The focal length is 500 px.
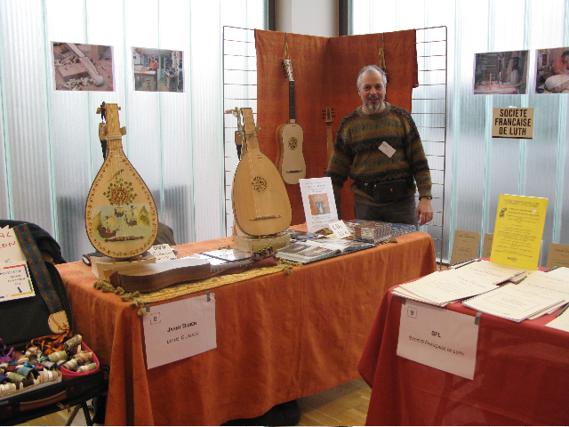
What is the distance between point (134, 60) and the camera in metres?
2.95

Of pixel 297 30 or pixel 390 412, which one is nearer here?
pixel 390 412

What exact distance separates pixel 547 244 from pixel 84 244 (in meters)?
2.75

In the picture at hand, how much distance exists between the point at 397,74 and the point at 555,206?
1206 mm

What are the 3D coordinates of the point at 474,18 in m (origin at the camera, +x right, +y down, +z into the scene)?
(1.17, -1.20, 3.10)

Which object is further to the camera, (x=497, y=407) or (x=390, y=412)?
(x=390, y=412)

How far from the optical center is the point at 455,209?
331 cm

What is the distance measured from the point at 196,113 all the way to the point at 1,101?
1124 mm

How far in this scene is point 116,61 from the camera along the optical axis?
2896 mm

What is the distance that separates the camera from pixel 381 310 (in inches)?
53.1

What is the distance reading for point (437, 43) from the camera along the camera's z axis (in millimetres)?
3236

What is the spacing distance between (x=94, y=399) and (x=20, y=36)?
77.1 inches

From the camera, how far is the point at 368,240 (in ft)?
6.74

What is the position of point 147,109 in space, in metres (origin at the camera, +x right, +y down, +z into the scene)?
(-0.83, -0.63, 3.05)

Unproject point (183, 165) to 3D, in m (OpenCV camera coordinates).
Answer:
(-0.65, -0.31, 3.26)

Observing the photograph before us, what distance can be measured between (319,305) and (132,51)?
6.47 ft

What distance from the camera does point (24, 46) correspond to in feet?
8.61

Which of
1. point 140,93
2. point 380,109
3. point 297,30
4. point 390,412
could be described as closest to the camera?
point 390,412

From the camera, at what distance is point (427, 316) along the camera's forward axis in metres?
1.23

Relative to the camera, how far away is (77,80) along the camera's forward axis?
2.75m

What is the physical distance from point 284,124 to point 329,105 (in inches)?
15.9

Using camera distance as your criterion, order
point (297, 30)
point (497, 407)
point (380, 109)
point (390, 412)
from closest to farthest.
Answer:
point (497, 407) < point (390, 412) < point (380, 109) < point (297, 30)

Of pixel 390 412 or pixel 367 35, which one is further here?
pixel 367 35
